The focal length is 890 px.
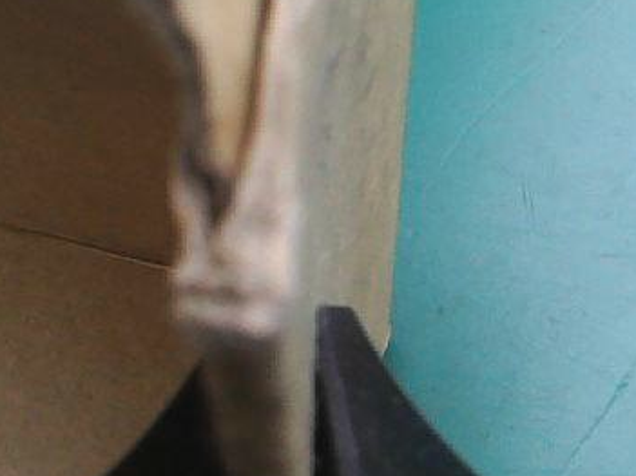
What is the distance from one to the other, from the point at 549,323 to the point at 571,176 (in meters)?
0.04

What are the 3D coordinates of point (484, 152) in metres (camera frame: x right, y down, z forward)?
(0.048, -0.025, 0.261)

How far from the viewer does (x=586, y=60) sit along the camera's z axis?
0.27 m

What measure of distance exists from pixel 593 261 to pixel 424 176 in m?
0.05

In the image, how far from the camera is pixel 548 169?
0.26 m

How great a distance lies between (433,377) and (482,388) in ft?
0.04

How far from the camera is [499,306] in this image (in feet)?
0.80

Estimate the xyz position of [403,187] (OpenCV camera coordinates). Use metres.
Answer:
(0.025, -0.015, 0.263)

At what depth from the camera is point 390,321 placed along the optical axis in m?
0.25

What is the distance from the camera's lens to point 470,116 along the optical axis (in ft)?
0.87

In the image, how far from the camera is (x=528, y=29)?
0.27 meters

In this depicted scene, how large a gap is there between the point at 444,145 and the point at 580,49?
0.165 ft

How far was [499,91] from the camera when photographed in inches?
10.53

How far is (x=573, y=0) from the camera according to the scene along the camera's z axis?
27.4cm

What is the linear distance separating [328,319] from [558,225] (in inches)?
5.91

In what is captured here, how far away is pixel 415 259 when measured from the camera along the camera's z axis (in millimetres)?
254

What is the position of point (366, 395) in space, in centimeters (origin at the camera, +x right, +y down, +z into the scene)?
(0.5, 1.6, 9.6)

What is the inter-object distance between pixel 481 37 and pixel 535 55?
0.058 ft
